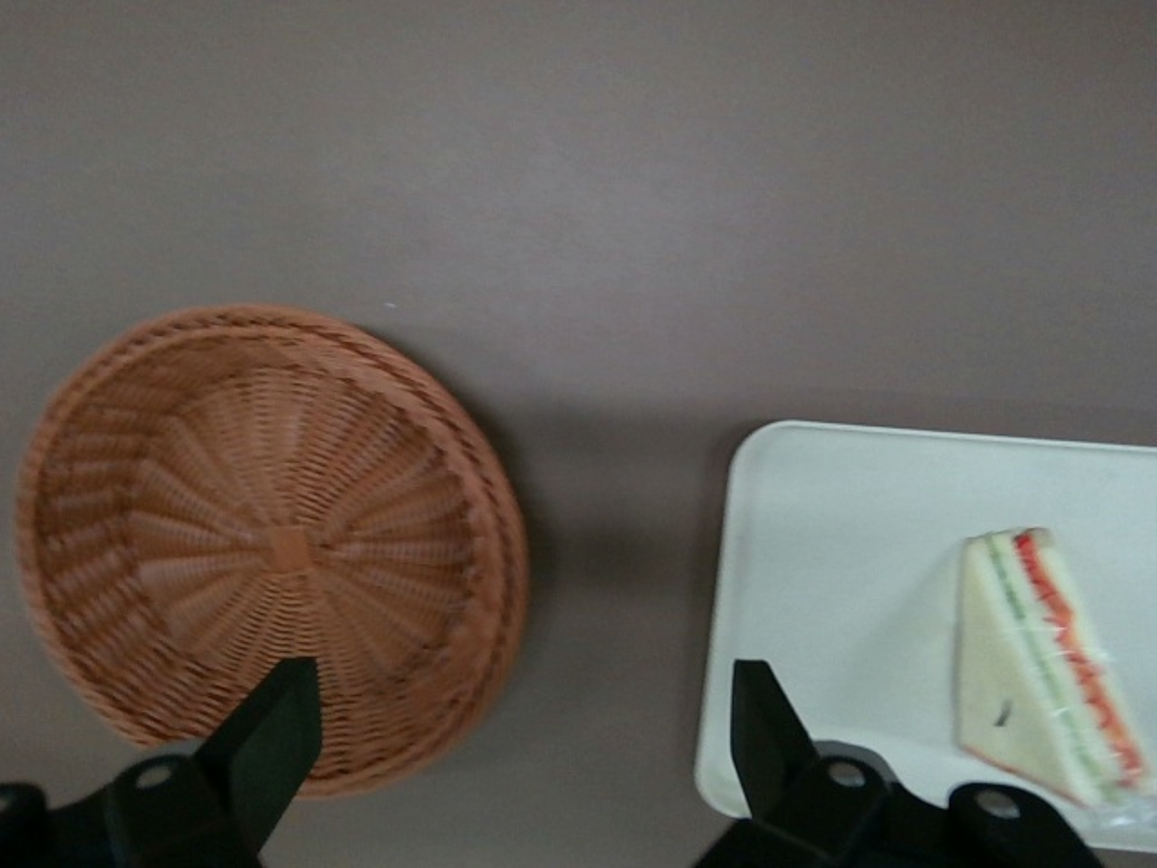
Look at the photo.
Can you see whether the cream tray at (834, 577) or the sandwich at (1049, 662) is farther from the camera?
The cream tray
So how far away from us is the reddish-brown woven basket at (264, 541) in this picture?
43.4 cm
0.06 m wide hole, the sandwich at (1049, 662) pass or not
Nope
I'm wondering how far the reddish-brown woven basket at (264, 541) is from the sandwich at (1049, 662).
45.8 cm
